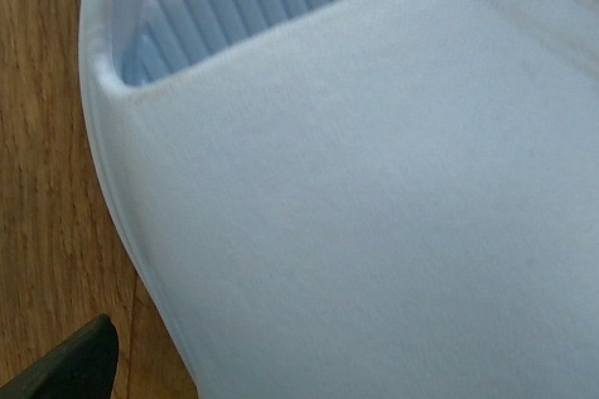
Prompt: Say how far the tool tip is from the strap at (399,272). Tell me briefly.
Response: The strap at (399,272) is located 1.6 inches from the end effector's fingertips.

